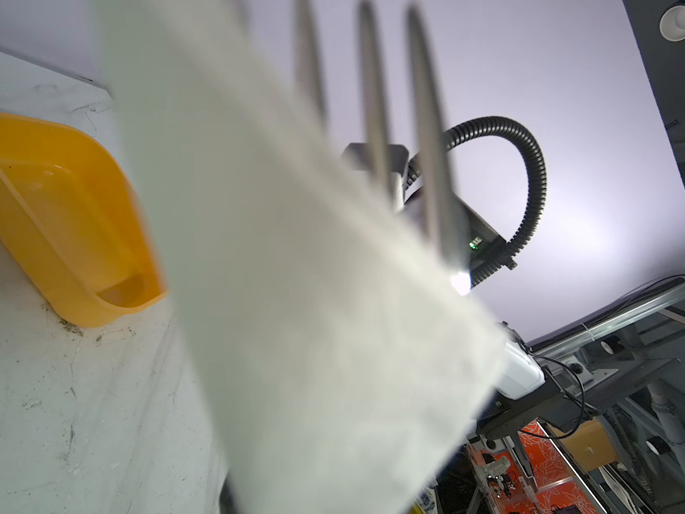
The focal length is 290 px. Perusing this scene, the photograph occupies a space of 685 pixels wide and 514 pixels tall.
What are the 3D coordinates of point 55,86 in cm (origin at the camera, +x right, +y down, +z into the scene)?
(-48.7, -27.0, 45.3)

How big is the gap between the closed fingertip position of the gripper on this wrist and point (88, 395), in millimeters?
346

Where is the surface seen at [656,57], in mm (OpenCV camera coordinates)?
(610, -363, 601)

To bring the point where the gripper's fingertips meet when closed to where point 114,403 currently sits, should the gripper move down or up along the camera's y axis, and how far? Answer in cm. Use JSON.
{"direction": "down", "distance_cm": 10.7}

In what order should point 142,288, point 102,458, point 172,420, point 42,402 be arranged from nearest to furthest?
point 42,402 → point 102,458 → point 172,420 → point 142,288

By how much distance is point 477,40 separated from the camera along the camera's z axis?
60.0 cm

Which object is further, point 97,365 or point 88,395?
point 97,365

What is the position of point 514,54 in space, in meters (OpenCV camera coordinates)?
(0.347, -0.384, 0.605)

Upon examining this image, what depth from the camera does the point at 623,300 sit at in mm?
721

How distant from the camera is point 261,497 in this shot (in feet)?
0.226

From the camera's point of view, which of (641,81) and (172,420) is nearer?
(172,420)

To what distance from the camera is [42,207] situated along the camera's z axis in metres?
0.342

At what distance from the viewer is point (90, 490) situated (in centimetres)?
26.2

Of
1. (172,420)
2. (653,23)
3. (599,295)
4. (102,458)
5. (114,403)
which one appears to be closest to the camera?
(102,458)

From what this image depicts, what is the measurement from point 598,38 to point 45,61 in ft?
3.399

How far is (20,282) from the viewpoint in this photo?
0.286 m

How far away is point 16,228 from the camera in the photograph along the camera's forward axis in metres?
0.272

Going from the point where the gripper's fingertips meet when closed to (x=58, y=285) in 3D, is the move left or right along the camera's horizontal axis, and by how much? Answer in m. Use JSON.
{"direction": "left", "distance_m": 0.292}

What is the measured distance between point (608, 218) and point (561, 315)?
22.8 centimetres

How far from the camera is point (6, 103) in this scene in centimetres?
36.2

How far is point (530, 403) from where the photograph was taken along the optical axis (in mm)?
379

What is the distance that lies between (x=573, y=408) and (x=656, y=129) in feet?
1.988

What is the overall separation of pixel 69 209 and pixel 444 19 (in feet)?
2.403

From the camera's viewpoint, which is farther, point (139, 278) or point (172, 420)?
point (139, 278)

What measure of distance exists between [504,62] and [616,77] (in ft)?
0.726

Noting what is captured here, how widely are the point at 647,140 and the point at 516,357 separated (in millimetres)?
631

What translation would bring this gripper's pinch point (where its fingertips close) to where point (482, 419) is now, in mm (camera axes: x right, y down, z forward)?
(199, 160, 322)
